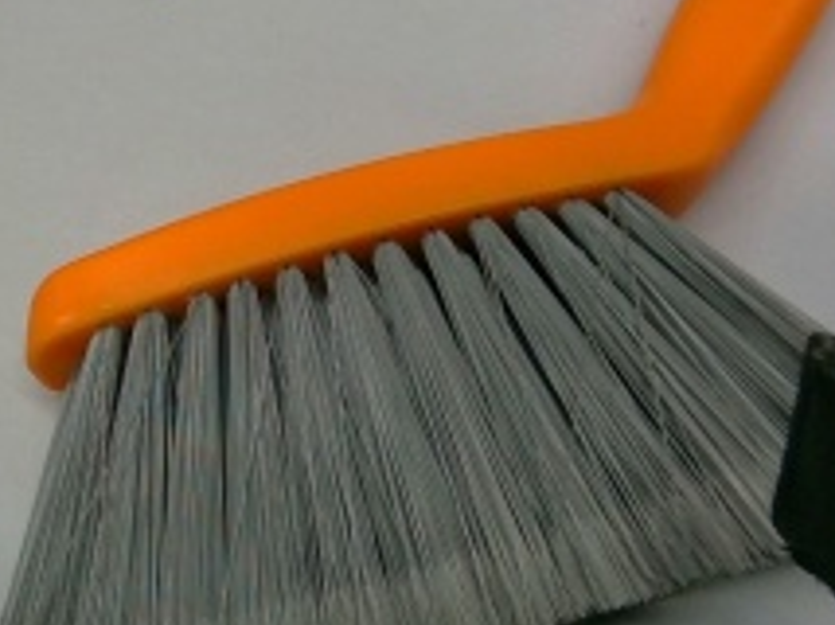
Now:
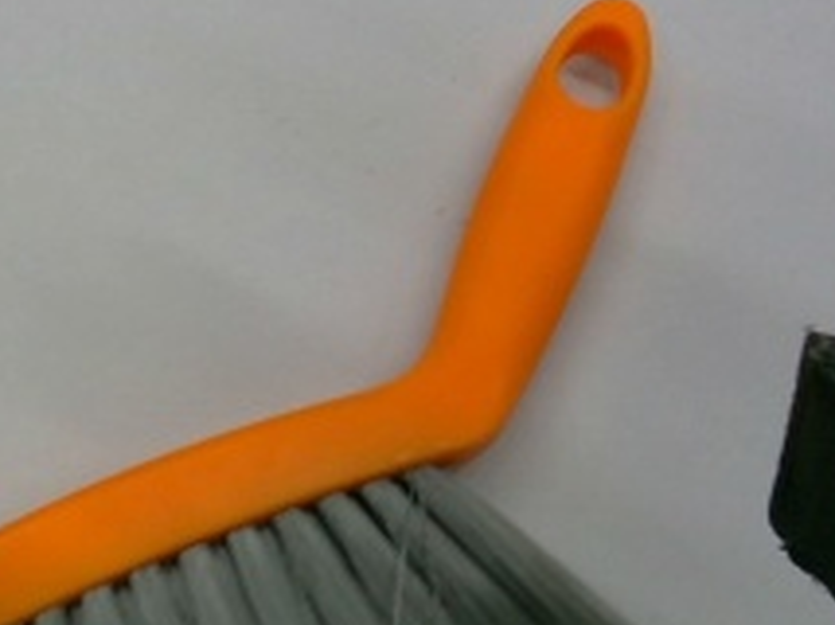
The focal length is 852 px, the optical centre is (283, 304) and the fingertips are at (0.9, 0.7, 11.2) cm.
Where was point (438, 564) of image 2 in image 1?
[641, 278]
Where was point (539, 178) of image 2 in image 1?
out of view
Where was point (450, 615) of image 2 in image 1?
[654, 327]
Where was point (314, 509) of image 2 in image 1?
[509, 221]
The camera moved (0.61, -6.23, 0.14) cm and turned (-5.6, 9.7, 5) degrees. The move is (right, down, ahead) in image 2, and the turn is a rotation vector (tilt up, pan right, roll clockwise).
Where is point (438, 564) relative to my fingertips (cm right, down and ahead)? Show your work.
In image 1: (641, 278)
Lens distortion: small
With the camera's turn undone = (641, 278) rotated by (5.6, -9.7, -5) degrees = (477, 174)
Shift in y = 174 - 564 = -390 px
Pixels from centre = 174 - 304 = -130 px
Depth = (focal length * move down - pixels from centre * move ahead) / shift = (852 * (-6.23) - (-130) * 0.14) / (-390) = (-5307.96 - (-18.2)) / (-390) = -5289.76 / (-390) = 13.6 cm
Right of the camera = (x - centre x) * depth / focal length = (438 - 283) * 13.6 / 852 = 2.5 cm
Down from the camera = (y - centre y) * depth / focal length = (564 - 304) * 13.6 / 852 = 4.2 cm
Offset = (right, down, depth) - fingertips = (2.5, 4.2, 13.6) - (0.9, 0.7, 11.2) = (1.6, 3.5, 2.4) cm
Between the fingers? no
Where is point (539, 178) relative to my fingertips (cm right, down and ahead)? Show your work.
In image 1: out of view, so can't triangulate
Depth by eye ~ 16.6 cm
Right of the camera = (x - centre x) * depth / focal length = (539 - 283) * 16.6 / 852 = 5.0 cm
Down from the camera = (y - centre y) * depth / focal length = (178 - 304) * 16.6 / 852 = -2.5 cm
Offset = (right, down, depth) - fingertips = (5.0, -2.5, 16.6) - (0.9, 0.7, 11.2) = (4.1, -3.2, 5.4) cm
Between the fingers? no
